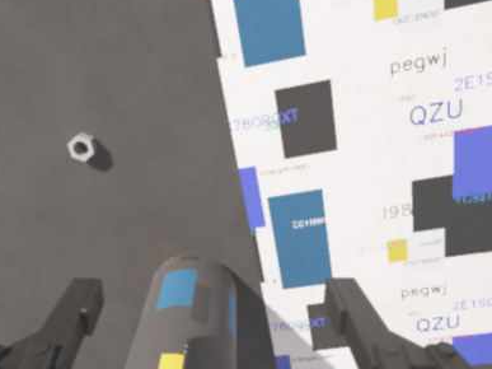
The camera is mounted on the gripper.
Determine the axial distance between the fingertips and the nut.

9.8 centimetres

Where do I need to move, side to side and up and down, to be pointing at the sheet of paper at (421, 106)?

Right by 10.6 centimetres, up by 4.8 centimetres

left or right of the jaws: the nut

Left

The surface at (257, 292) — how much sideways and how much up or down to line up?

Right by 2.8 centimetres, down by 7.0 centimetres

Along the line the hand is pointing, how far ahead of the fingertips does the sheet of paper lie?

9.0 centimetres

